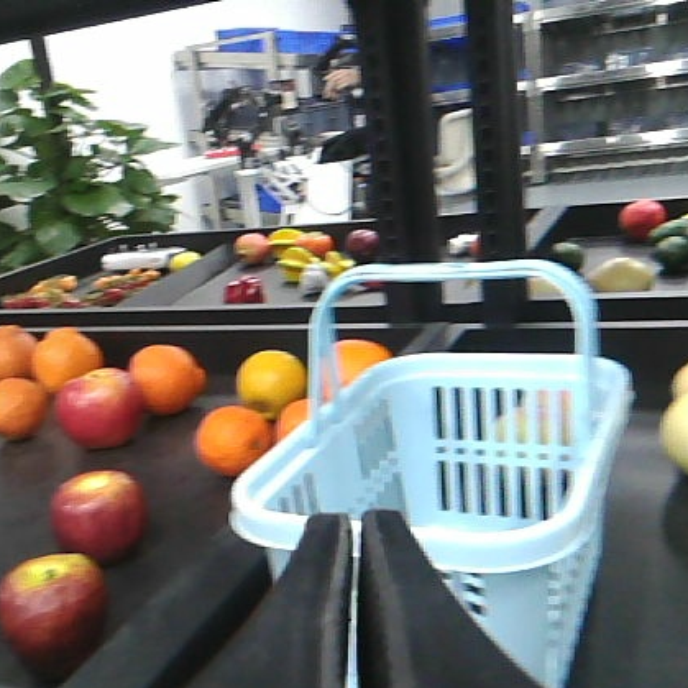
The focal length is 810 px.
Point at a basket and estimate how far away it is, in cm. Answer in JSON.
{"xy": [501, 444], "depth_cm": 63.5}
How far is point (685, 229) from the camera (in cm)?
145.2
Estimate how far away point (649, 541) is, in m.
0.636
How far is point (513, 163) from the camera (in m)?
0.967
